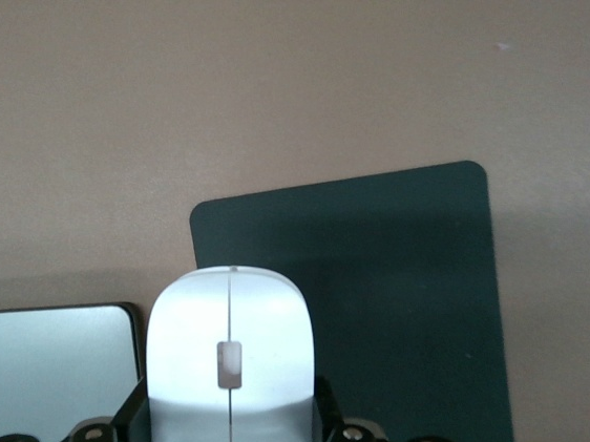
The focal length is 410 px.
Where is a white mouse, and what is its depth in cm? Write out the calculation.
Location: (231, 351)
Edge pixels: (148, 385), (313, 385)
Span in the image = 313 - 148 = 165 px
Actual span ≈ 5.5 cm
Depth = focal length * actual span / span in the image = 410 * 5.5 / 165 = 13.7 cm
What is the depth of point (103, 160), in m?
0.23
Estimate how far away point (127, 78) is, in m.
0.23
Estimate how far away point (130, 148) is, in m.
0.23
